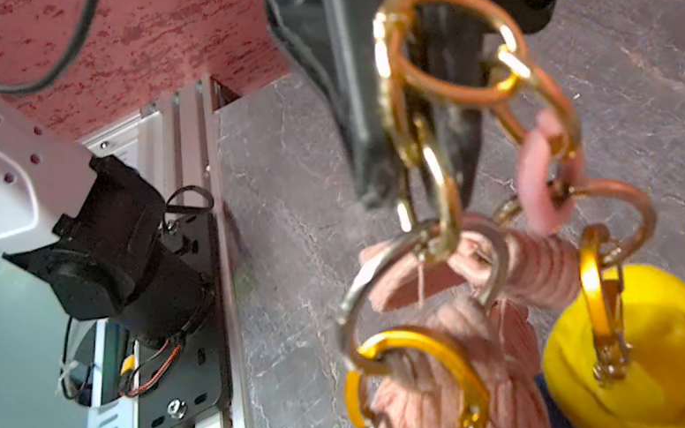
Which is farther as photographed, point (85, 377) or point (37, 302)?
point (37, 302)

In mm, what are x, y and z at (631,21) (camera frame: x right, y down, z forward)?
(272, -171, 511)

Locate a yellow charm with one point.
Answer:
(649, 364)

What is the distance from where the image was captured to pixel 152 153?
0.724 metres

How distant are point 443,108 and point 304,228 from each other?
18.85 inches

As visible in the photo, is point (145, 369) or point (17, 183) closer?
point (17, 183)

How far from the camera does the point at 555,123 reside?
0.081 m

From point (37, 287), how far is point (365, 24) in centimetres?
65.7

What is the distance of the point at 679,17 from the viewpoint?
19.22 inches

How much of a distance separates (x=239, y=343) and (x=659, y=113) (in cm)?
38.4

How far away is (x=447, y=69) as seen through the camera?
0.080m

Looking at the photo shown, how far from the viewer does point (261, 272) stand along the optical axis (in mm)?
548

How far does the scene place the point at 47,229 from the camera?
417 mm

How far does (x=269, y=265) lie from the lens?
54.7 centimetres

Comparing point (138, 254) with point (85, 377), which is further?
point (85, 377)

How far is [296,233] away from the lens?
21.86 inches

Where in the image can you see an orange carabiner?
(601, 289)

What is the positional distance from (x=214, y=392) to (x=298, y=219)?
15.3 cm

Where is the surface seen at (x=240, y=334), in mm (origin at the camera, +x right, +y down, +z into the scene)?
(-75, 91, 520)
